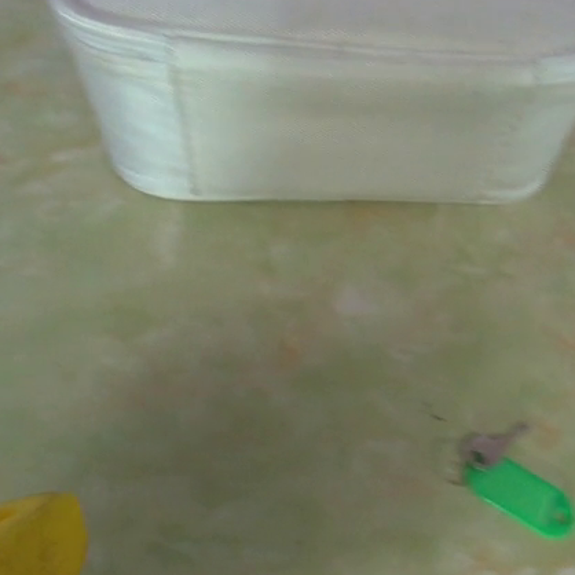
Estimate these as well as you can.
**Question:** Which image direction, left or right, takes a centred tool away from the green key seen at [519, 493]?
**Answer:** left

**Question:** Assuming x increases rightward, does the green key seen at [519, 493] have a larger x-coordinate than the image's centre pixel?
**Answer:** yes

